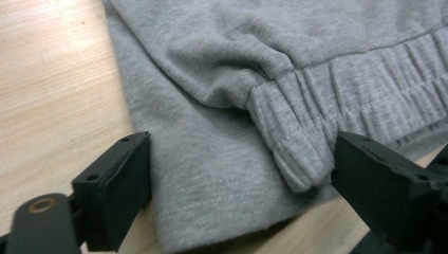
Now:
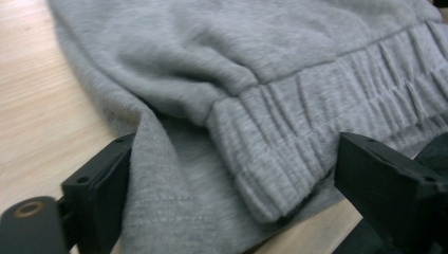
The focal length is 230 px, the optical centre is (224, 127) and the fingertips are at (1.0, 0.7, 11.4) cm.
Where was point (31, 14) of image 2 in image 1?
[85, 10]
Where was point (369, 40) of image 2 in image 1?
[395, 40]
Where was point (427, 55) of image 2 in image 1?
out of view
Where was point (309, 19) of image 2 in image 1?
[345, 12]
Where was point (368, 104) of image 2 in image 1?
[400, 94]
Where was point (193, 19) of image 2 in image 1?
[237, 12]
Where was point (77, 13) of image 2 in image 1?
[134, 8]
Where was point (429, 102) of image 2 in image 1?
out of view
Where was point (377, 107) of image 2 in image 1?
[409, 98]
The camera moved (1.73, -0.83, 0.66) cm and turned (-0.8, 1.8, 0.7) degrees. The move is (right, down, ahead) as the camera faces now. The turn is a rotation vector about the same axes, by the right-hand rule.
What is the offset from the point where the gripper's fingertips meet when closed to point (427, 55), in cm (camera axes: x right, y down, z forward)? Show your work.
Match in image 1: out of view, so can't triangulate
Depth by eye: about 11.5 cm
Right of the camera: about 10.3 cm
Down from the camera: about -3.6 cm
From the fingertips = (right, down, depth) - fingertips = (10.3, -3.6, 11.5) - (1.0, 0.7, 11.4) = (9.3, -4.3, 0.1) cm
Would closing now pinch that exact spot? no
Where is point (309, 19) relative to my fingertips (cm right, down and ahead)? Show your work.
Match in image 1: (345, 12)
Lens distortion: small
Without the rotation = (345, 12) rotated by (0.8, -1.8, -0.7) degrees = (335, 8)
Disparity in x = 335 - 309 = 26 px
Pixels from centre = 335 - 224 = 111 px
Depth = (focal length * move right - pixels from centre * move ahead) / disparity = (230 * 1.73 - 111 * 0.66) / 26 = (397.9 - 73.26) / 26 = 324.64 / 26 = 12.5 cm
Right of the camera = (x - centre x) * depth / focal length = (309 - 224) * 12.5 / 230 = 4.6 cm
Down from the camera = (y - centre y) * depth / focal length = (19 - 127) * 12.5 / 230 = -5.9 cm
From the fingertips = (right, down, depth) - fingertips = (4.6, -5.9, 12.5) - (1.0, 0.7, 11.4) = (3.6, -6.6, 1.1) cm
Would closing now pinch that exact spot? no
